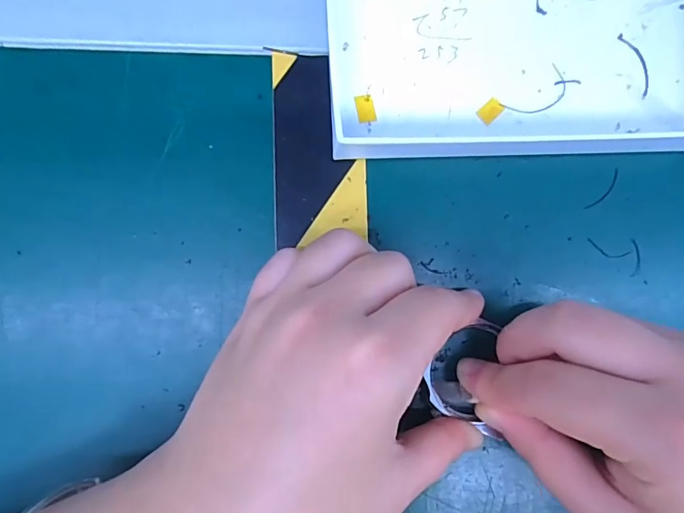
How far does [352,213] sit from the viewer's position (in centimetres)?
19.2

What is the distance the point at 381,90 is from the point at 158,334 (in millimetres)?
138

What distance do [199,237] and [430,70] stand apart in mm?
122

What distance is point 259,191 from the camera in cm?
19.0

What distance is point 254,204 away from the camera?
7.46 inches

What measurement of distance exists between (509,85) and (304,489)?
0.18m

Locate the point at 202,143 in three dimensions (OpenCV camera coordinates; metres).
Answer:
(-0.058, -0.047, 0.189)

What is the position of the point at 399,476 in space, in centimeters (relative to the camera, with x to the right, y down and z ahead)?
(1.9, 7.2, 14.5)

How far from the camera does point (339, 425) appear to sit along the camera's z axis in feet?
0.40

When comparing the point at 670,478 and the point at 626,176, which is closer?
the point at 670,478

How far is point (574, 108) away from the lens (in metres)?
0.20

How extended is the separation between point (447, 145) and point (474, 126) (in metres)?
0.01

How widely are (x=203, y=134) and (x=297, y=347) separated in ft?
0.35

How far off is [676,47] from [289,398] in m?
0.23

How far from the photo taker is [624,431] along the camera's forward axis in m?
0.13

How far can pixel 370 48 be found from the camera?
19.2 centimetres

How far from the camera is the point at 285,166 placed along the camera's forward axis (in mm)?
191

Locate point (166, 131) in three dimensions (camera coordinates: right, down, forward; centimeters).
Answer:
(-7.3, -5.2, 18.8)

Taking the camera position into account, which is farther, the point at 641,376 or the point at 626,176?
the point at 626,176

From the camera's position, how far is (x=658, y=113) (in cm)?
20.1

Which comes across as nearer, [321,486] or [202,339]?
[321,486]
